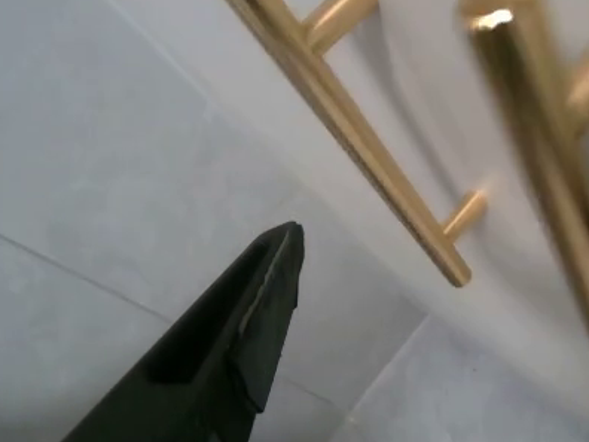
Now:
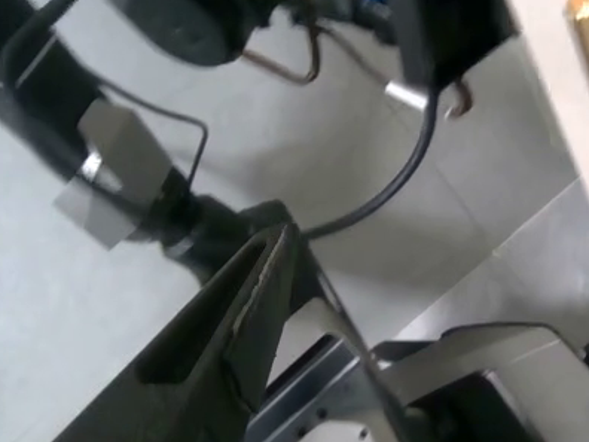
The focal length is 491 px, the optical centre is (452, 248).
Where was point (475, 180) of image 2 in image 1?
[305, 356]
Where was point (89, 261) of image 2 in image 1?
out of view
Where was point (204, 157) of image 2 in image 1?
out of view
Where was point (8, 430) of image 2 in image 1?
out of view
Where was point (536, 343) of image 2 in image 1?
out of view
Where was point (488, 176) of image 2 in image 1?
[321, 347]
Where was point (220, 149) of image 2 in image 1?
out of view
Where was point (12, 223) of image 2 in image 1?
out of view
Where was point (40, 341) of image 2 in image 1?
out of view
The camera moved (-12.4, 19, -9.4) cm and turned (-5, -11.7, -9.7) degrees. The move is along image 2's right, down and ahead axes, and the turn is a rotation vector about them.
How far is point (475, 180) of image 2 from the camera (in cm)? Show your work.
In image 1: (305, 356)
Lens distortion: small
With the camera's turn undone = (305, 356) rotated by (5, 11.7, 9.7) degrees = (399, 292)
Parallax in y = 292 - 180 = 112 px
Pixels from centre = 292 - 248 = 44 px
Depth = (focal length * move down - pixels from centre * move ahead) / parallax = (491 * 19 - 44 * (-9.4)) / 112 = (9329 - (-413.6)) / 112 = 9742.6 / 112 = 87.0 cm
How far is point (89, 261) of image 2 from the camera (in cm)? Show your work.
In image 1: out of view, so can't triangulate
Depth by eye ≈ 61.1 cm
